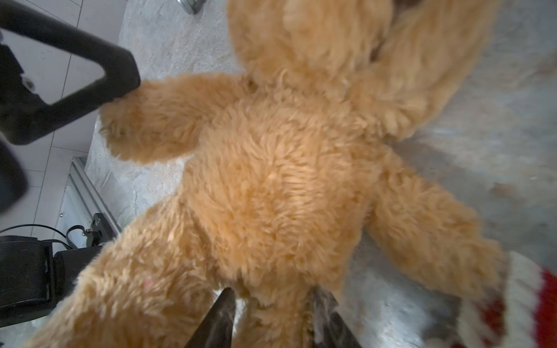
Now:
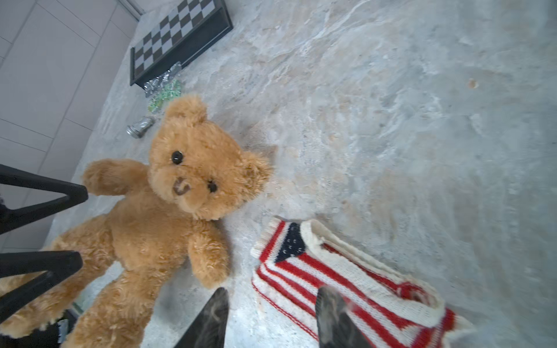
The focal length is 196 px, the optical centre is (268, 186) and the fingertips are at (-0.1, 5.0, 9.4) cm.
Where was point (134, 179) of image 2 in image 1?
[209, 95]
